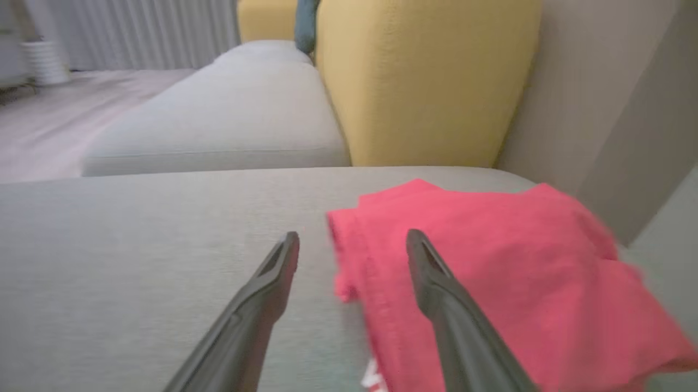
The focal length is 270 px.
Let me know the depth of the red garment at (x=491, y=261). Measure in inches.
6.3 in
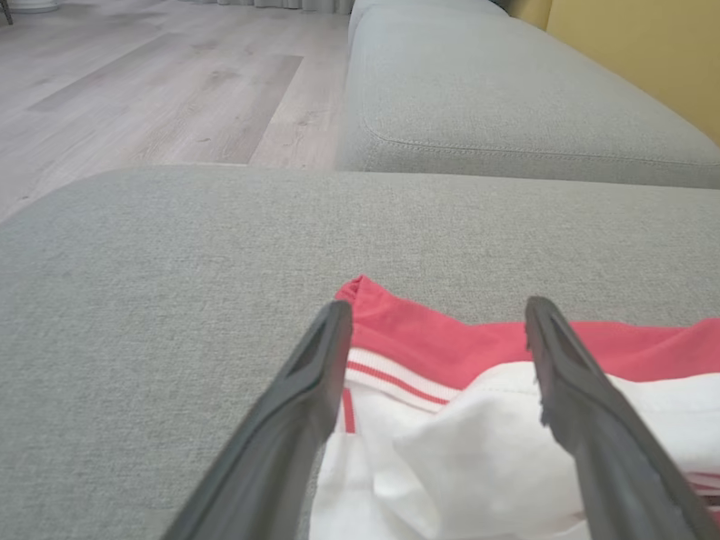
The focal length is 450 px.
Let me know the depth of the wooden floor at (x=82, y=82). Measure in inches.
68.2 in
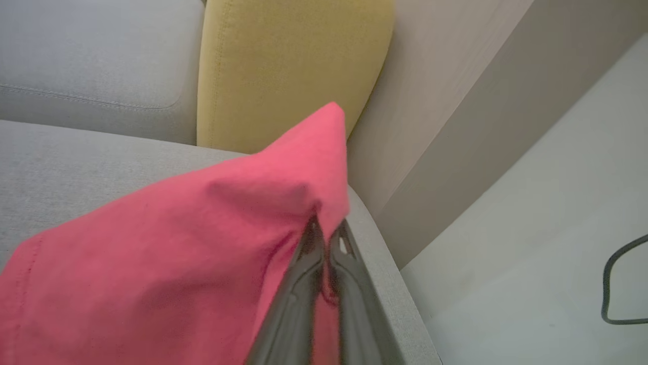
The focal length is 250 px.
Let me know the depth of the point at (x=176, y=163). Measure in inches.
13.3 in
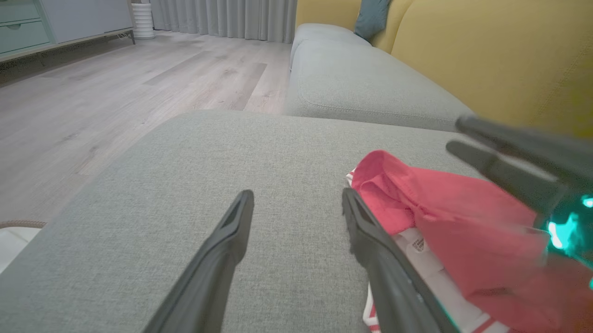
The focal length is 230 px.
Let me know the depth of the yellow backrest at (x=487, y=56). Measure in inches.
27.0 in
